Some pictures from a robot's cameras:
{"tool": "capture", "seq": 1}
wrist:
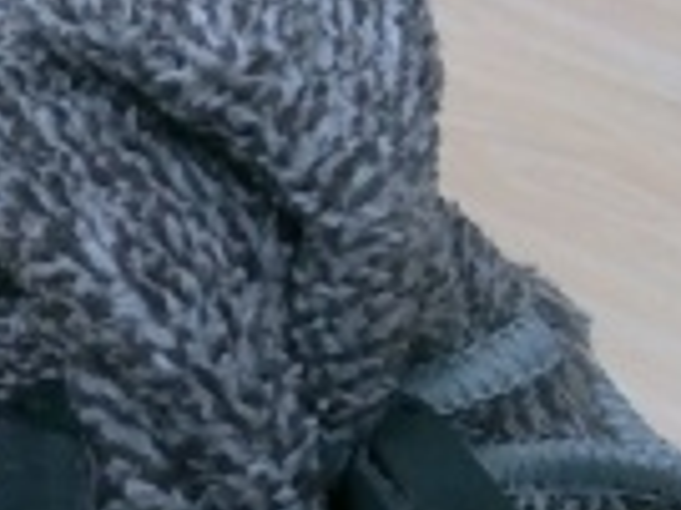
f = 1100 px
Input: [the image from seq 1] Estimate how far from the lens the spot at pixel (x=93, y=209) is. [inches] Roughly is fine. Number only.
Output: 3
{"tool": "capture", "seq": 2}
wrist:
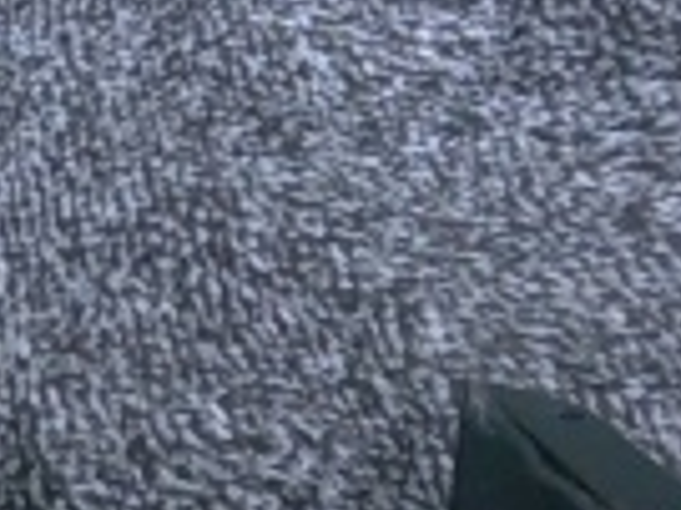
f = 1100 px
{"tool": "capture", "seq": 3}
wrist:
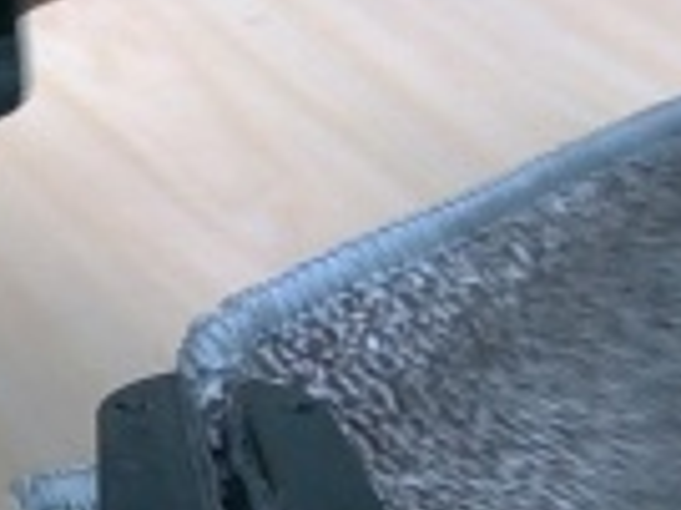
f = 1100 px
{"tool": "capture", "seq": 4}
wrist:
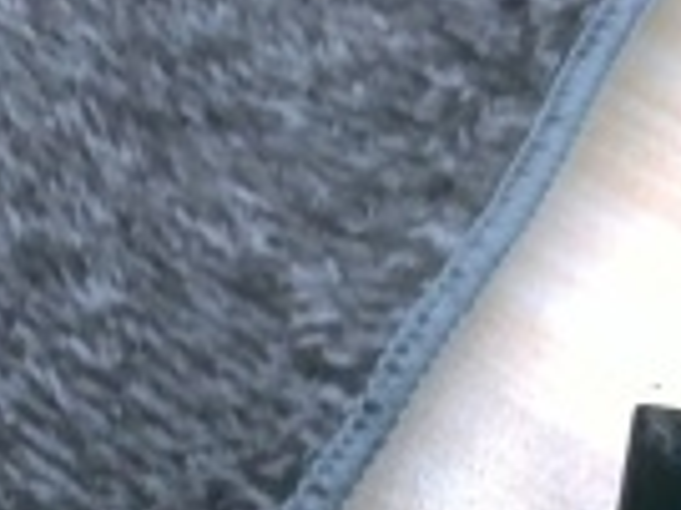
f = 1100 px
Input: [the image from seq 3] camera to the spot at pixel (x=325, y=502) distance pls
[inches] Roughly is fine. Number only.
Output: 3
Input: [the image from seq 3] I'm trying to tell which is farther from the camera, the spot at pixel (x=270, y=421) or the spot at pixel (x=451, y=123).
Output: spot at pixel (x=451, y=123)
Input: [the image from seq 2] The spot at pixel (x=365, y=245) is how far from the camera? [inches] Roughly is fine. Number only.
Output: 4
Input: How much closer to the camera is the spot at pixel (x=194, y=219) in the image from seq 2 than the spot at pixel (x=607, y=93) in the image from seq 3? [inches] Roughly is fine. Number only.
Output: 11
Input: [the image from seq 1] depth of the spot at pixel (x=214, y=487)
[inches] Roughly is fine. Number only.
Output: 3
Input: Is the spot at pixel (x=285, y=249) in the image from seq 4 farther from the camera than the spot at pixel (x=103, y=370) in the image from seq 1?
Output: yep
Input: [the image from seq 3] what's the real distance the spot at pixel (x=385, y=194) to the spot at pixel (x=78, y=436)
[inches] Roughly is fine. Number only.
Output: 5
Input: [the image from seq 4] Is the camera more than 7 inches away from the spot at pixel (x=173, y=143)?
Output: nope
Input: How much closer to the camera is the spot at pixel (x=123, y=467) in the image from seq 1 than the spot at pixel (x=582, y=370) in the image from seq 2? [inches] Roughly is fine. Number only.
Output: 1
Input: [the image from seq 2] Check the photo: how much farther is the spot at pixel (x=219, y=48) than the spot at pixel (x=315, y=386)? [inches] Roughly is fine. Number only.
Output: 1
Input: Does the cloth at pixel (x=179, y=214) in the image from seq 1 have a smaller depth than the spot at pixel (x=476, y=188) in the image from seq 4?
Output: yep
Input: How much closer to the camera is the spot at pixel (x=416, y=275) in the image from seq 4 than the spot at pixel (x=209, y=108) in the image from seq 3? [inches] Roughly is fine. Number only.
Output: 10
